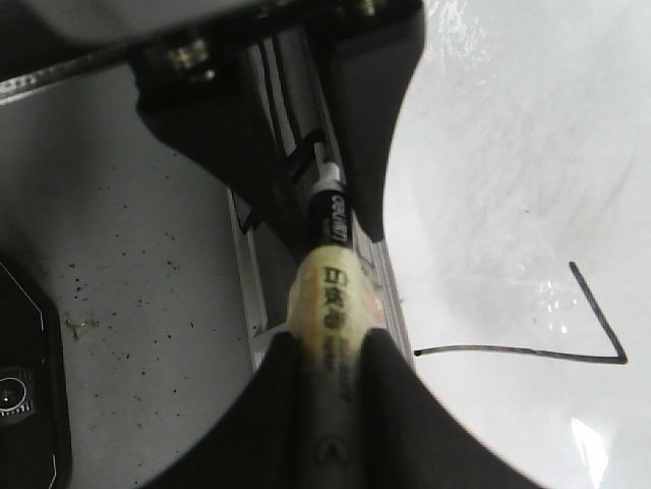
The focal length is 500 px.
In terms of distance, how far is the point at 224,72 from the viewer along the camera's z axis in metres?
0.11

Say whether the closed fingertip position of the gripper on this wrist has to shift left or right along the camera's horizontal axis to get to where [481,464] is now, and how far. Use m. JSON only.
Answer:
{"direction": "right", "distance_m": 0.019}

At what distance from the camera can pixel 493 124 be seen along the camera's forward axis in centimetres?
28.7

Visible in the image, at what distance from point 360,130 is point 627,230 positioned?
19.1 centimetres

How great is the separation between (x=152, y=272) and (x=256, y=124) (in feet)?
3.34

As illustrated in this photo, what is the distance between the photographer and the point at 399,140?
0.31 metres

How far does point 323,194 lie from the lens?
159mm

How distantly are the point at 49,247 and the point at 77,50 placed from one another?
102.1 centimetres

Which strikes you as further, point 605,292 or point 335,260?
point 605,292

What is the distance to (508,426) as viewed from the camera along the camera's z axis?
26.2cm

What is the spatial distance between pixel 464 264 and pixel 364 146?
0.582 ft

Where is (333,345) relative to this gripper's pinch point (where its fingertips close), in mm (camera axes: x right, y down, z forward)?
(0, -7, -8)

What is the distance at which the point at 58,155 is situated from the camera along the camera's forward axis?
1.07 meters

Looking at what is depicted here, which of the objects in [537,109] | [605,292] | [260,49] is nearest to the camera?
[605,292]

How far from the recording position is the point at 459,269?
0.934ft

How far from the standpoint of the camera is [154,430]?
0.97 metres

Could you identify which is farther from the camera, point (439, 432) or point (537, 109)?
point (537, 109)

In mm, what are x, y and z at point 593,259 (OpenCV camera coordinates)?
(134, 13, 254)

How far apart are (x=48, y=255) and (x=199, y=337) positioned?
1.110 ft

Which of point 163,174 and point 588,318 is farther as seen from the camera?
point 163,174

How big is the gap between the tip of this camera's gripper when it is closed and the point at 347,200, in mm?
60

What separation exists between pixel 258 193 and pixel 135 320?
0.98m

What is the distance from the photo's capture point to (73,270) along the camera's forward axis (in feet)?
3.28

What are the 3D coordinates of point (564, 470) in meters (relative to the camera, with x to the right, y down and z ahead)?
(0.115, 0.116, 0.247)

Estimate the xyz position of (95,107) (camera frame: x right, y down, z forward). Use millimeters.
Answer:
(-533, -287, 1142)

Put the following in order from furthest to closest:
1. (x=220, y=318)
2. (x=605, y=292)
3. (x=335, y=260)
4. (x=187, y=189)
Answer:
(x=187, y=189) > (x=220, y=318) > (x=605, y=292) > (x=335, y=260)

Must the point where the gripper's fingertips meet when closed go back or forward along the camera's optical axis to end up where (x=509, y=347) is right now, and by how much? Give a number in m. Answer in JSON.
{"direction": "forward", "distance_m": 0.149}
